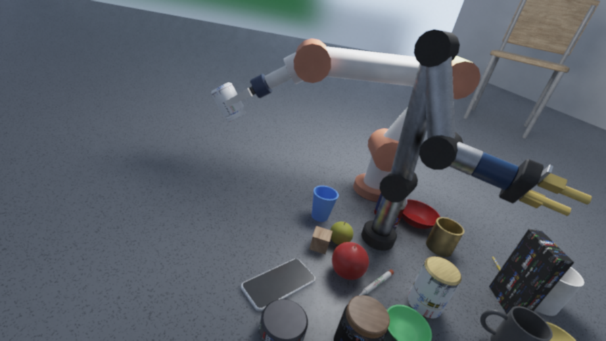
**Question:** Based on this photo, what's the distance between the spot at pixel (317, 208) and the phone at (277, 283)?
**Answer:** 25.7 cm

**Question:** The jar at (363, 321) is how far from the camera?
**Answer:** 50.4 cm

**Question:** Distance of the phone at (277, 283) from the lens?
**Answer:** 64.7 cm

**Question:** Could you work out the distance between the spot at pixel (268, 289) and the cup at (322, 204)?
**Answer:** 28.0 cm

**Question:** Work out how far the block at (320, 240) is from the camera's viewpoint.
**Answer:** 74.5 cm

**Question:** Between the jar at (363, 321) and the block at (320, 240), how far is it?
**Answer:** 25.9 cm

**Question:** More than 200 cm between the camera and the cup at (322, 204)? Return a boolean.
**Answer:** false

